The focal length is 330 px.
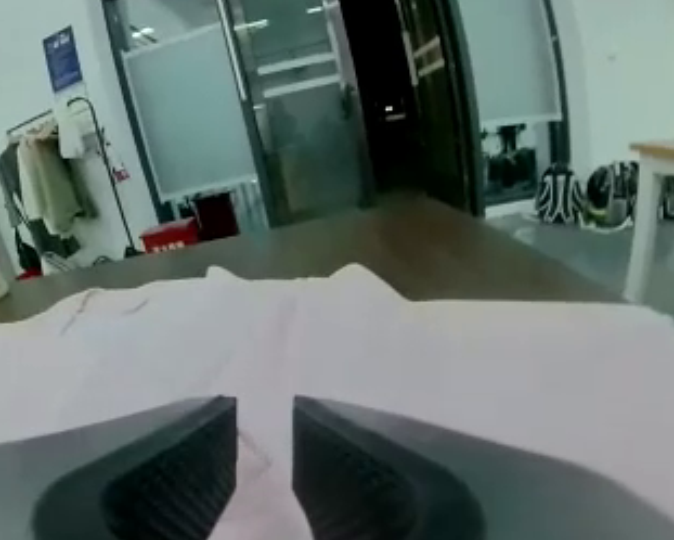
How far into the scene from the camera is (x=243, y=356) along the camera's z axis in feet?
0.724

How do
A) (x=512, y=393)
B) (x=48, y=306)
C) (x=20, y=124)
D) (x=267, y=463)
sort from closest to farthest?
(x=267, y=463)
(x=512, y=393)
(x=48, y=306)
(x=20, y=124)

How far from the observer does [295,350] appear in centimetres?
22.2

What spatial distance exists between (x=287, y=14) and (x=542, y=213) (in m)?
2.372

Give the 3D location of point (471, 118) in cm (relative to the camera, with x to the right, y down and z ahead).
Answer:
(104.3, -110.0, 230.8)

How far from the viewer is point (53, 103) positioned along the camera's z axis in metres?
1.638

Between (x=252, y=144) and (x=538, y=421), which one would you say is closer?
(x=538, y=421)

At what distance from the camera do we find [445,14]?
2.015m

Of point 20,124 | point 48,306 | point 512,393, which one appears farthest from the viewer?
point 20,124

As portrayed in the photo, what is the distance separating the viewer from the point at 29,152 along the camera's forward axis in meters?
1.380

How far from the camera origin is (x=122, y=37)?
5.972 feet

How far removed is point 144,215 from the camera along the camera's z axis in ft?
7.136

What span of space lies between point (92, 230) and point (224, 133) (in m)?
1.309

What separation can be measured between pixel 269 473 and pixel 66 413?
163 millimetres

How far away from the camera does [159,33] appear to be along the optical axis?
1866 millimetres

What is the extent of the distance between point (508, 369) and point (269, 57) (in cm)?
249.7

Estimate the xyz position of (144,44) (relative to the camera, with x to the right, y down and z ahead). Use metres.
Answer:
(-1.414, -1.758, 1.881)

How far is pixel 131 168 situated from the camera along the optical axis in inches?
80.02

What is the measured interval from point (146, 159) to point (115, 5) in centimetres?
133.4

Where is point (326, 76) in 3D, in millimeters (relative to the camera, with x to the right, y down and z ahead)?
(-30, -1379, 2138)

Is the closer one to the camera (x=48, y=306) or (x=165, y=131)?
(x=48, y=306)

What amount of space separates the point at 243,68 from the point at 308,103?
21.26 inches
